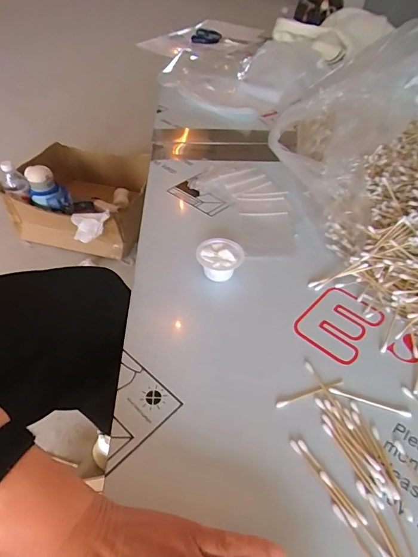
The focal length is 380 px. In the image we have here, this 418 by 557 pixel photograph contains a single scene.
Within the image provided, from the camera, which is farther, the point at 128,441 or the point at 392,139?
the point at 392,139

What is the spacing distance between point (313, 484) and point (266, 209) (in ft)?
1.170

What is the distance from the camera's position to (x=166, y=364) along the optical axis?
36.8 cm

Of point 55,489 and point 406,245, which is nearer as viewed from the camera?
point 55,489

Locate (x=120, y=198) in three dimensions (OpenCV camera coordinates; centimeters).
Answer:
(-29.2, -26.5, 126.9)

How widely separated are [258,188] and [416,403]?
0.352m

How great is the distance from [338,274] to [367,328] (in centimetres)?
7.2

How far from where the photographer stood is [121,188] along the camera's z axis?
1.287 metres

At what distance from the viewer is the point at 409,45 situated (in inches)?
22.19

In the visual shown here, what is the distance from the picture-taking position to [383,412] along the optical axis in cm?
33.9

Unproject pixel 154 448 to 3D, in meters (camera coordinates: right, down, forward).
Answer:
(-0.044, 0.139, 0.312)

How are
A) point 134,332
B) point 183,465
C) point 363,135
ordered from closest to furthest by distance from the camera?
point 183,465
point 134,332
point 363,135

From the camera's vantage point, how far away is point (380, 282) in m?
0.427

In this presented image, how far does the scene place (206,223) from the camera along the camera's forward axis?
530mm

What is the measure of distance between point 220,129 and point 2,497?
0.688 m

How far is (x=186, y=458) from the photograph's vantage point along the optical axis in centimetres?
30.9

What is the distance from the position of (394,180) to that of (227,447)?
0.430m

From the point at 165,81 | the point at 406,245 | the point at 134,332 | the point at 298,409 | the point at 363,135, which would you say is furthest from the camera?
the point at 165,81

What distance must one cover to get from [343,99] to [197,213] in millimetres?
278

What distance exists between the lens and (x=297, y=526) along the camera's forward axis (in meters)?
0.276

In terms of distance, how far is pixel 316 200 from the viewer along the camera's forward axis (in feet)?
1.704

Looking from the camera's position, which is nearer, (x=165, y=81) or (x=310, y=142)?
(x=310, y=142)

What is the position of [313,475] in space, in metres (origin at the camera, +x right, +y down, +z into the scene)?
(0.082, 0.155, 0.300)
